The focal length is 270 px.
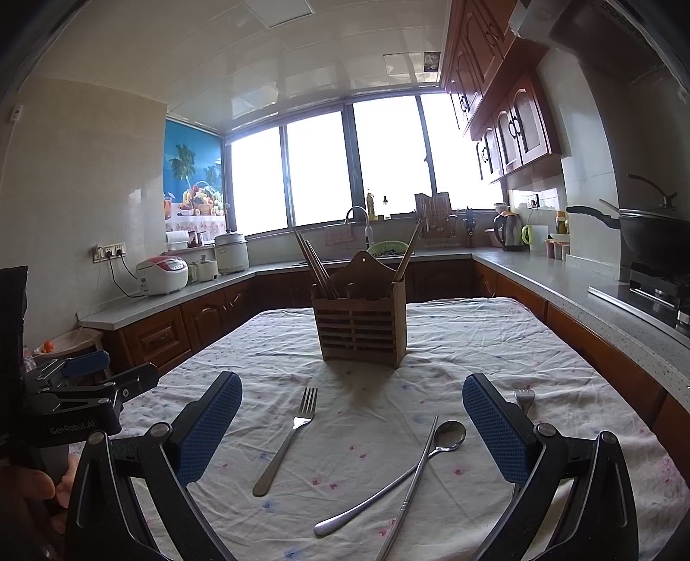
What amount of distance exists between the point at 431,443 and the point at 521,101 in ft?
4.634

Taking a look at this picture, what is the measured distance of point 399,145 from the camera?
204.5 centimetres

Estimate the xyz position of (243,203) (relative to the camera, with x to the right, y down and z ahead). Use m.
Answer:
(-1.106, -0.958, 2.470)

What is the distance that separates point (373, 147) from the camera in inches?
82.64

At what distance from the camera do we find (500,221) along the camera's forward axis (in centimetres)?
140.8

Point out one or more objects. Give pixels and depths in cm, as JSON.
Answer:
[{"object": "thin utensil", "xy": [412, 489], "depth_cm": 18.4}]

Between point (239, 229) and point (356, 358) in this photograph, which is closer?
point (356, 358)

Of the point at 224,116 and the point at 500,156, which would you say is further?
the point at 224,116

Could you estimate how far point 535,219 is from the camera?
1.439m

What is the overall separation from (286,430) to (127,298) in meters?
1.582

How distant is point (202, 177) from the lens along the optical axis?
203.7 centimetres

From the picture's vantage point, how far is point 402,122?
1980 millimetres

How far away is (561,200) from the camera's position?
105.1 centimetres

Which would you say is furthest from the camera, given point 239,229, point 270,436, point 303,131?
point 239,229

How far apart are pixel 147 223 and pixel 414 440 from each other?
194.5 cm

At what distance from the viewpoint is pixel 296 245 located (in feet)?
7.405

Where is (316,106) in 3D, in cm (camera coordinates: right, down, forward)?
(-32.3, -181.1, 205.1)

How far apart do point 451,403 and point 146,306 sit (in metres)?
1.257
